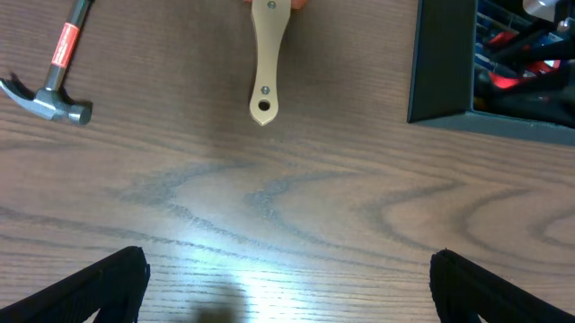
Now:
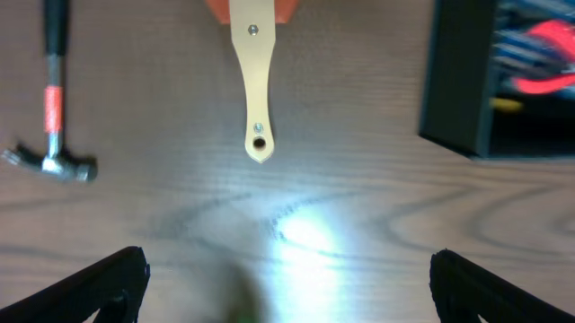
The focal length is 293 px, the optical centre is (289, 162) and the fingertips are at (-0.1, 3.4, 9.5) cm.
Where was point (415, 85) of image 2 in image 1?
[404, 79]
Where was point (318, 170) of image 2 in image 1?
[315, 145]
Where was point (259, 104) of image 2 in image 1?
[268, 69]
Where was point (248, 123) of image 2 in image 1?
[255, 86]
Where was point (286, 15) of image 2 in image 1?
[299, 3]
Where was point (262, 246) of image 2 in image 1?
[250, 225]
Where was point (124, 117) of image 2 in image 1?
[132, 67]
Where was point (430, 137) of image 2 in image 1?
[418, 119]
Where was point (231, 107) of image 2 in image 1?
[238, 74]
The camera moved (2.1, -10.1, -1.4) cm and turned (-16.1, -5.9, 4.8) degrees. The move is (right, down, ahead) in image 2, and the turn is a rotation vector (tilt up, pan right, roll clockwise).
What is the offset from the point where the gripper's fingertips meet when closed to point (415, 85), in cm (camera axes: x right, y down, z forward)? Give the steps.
Same point in image 1: (404, 79)
Lens distortion: small
Without the rotation = (404, 79) rotated by (16.1, 5.9, -4.8) degrees = (448, -41)
Shift in y = -41 − 85 = -126 px
Pixels from centre = -41 − 162 = -203 px
Depth = (focal length × move down − pixels from centre × move ahead) / shift = (293 × (-10.1) − (-203) × (-1.4)) / (-126) = (-2959.3 − 284.2) / (-126) = -3243.5 / (-126) = 25.7 cm
Right of the camera = (x − centre x) × depth / focal length = (415 − 289) × 25.7 / 293 = 11.1 cm
Down from the camera = (y − centre y) × depth / focal length = (85 − 162) × 25.7 / 293 = -6.8 cm
From the fingertips = (right, down, depth) − fingertips = (11.1, -6.8, 25.7) − (-0.1, 3.4, 9.5) = (11.2, -10.2, 16.2) cm
Is that point where the fingertips would close? no
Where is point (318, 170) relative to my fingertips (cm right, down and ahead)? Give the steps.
Same point in image 1: (315, 145)
Lens distortion: small
Without the rotation = (315, 145) rotated by (16.1, 5.9, -4.8) degrees = (343, 54)
Shift in y = 54 − 170 = -116 px
Pixels from centre = 54 − 162 = -108 px
Depth = (focal length × move down − pixels from centre × move ahead) / shift = (293 × (-10.1) − (-108) × (-1.4)) / (-116) = (-2959.3 − 151.2) / (-116) = -3110.5 / (-116) = 26.8 cm
Right of the camera = (x − centre x) × depth / focal length = (318 − 289) × 26.8 / 293 = 2.7 cm
Down from the camera = (y − centre y) × depth / focal length = (170 − 162) × 26.8 / 293 = 0.7 cm
From the fingertips = (right, down, depth) − fingertips = (2.7, 0.7, 26.8) − (-0.1, 3.4, 9.5) = (2.8, -2.7, 17.3) cm
Is that point where the fingertips would close? no
